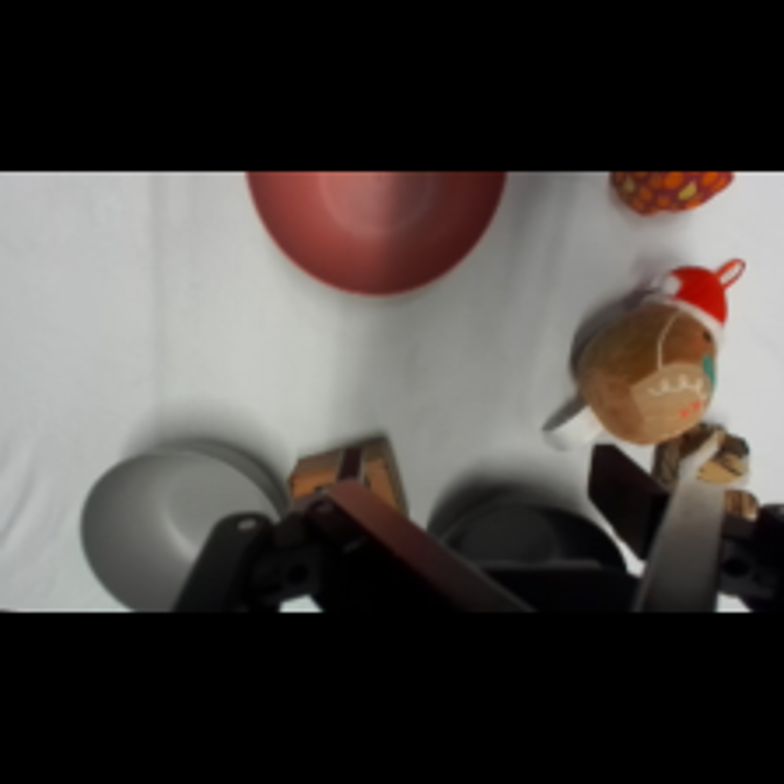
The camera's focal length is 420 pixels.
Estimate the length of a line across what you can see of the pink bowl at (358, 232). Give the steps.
Actual size ≈ 14.6 cm
Edge pixels: (271, 232), (481, 232)
Size in the image = 481 - 271 = 210 px
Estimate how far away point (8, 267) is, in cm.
35.2
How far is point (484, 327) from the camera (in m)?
0.362
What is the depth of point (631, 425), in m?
0.318
